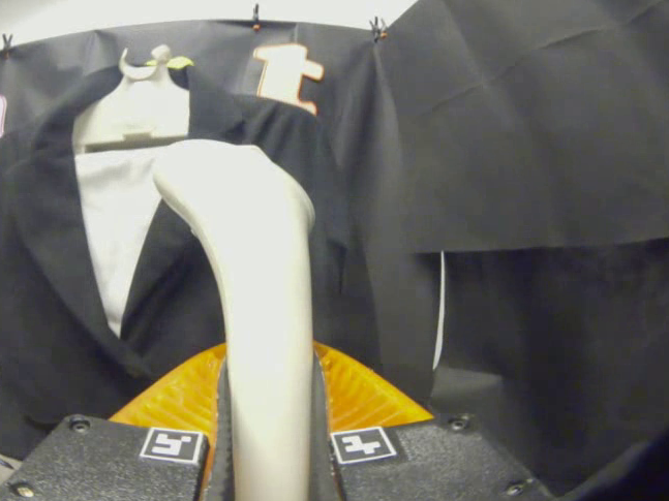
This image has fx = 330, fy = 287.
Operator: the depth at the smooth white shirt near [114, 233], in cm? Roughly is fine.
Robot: 24 cm
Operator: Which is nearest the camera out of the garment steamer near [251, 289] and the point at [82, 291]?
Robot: the garment steamer near [251, 289]
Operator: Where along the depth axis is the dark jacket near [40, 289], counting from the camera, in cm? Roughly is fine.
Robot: 20 cm
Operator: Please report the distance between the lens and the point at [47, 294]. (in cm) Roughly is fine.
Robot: 20 cm
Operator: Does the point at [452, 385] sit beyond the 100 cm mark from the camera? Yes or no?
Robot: no
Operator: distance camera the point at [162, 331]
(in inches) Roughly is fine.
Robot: 10 in
